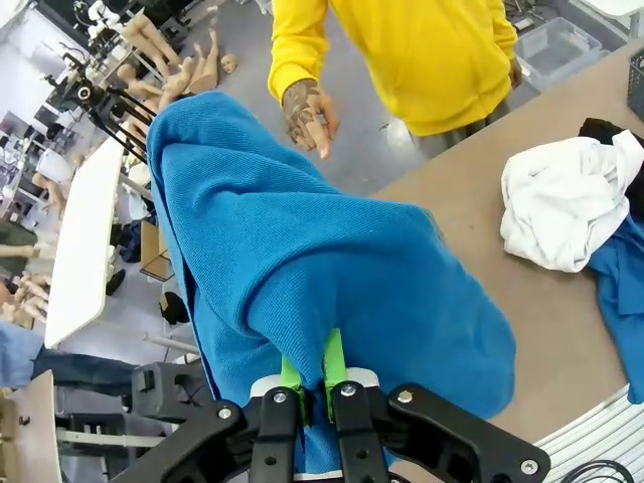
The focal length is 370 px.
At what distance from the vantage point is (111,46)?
3241 mm

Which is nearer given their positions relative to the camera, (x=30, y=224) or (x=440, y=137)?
(x=440, y=137)

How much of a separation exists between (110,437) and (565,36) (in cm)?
336.4

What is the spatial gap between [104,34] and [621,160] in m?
4.713

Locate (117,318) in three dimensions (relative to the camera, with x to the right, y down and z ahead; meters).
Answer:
(-1.694, 0.620, 2.662)

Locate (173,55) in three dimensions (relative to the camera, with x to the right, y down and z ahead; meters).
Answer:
(-1.521, -1.942, 3.202)

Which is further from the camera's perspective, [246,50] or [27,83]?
[27,83]

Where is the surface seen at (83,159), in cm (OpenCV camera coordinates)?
(-311.2, -110.5, 396.9)

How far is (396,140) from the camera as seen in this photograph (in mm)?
1926

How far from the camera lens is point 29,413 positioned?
1.265 m

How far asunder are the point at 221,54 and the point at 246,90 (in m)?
1.008

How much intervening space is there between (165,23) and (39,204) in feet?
10.945

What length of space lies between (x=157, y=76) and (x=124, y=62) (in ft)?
1.417

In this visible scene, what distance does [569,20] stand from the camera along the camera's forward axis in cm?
162.2

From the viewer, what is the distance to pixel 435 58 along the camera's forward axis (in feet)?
2.377

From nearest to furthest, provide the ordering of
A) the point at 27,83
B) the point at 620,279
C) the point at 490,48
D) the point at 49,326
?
the point at 620,279, the point at 490,48, the point at 49,326, the point at 27,83

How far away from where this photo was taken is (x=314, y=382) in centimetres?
11.2

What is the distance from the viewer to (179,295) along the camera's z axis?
2.104 m

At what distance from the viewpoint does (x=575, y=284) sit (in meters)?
0.523

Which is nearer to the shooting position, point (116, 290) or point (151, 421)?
point (151, 421)

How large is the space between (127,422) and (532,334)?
2.558m

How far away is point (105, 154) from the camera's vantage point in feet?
5.700

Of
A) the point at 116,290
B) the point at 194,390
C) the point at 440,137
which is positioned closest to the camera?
the point at 440,137
